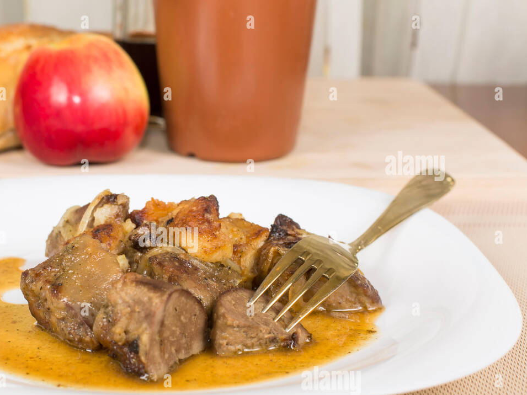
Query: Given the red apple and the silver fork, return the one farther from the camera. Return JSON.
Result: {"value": "red apple"}
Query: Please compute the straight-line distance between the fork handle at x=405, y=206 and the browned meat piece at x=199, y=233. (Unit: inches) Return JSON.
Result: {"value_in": 4.0}
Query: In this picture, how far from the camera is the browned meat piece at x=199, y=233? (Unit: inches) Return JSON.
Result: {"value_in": 18.2}
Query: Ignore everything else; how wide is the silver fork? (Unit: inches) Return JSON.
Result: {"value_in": 0.9}
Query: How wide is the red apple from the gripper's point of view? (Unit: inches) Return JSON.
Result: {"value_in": 2.8}
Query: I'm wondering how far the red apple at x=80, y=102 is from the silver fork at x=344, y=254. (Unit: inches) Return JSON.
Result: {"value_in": 8.3}
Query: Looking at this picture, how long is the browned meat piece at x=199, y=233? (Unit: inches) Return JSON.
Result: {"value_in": 2.1}
